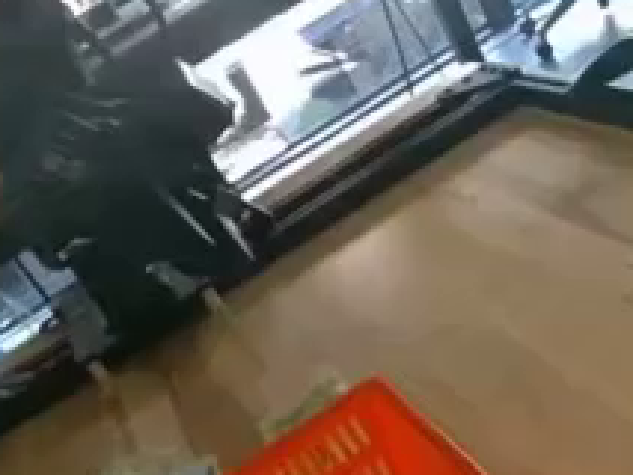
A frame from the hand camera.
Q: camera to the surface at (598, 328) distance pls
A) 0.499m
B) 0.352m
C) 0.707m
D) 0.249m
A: A
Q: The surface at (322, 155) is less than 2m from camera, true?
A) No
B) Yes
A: B
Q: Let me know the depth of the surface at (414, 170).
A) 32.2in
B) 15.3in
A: A
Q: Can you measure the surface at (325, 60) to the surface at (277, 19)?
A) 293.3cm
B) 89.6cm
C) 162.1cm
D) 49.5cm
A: C
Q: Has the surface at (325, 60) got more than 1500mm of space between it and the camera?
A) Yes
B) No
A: A
